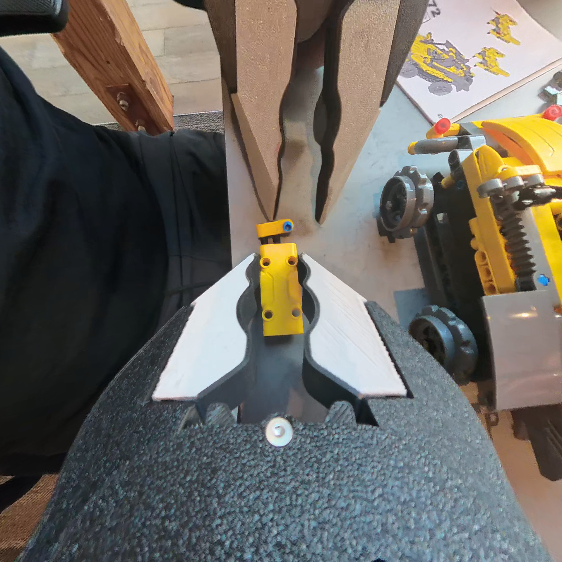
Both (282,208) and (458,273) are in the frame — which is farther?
(282,208)

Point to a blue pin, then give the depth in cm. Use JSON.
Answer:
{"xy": [287, 226], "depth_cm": 15.3}

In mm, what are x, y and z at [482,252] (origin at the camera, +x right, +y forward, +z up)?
(100, 117, 14)

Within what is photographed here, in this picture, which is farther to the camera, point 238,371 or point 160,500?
point 238,371

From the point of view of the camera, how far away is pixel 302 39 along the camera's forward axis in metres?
0.133

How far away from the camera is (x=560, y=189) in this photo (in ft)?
0.295

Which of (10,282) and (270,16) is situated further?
(10,282)

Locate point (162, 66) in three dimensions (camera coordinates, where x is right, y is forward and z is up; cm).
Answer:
(-52.6, 104.9, 95.7)

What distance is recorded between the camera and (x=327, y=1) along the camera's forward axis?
0.116 m

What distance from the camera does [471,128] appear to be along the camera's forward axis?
137mm

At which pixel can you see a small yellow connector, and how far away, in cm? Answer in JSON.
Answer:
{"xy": [269, 228], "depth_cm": 15.2}

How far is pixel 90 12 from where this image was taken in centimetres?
60.4

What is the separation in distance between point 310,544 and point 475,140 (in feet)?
0.579

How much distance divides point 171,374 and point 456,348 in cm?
11.9

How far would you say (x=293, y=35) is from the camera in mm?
99

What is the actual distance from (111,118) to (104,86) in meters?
0.284

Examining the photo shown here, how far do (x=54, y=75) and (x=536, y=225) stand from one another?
1.726 metres

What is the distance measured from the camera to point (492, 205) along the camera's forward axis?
0.108 meters

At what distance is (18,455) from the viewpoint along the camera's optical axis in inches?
10.70
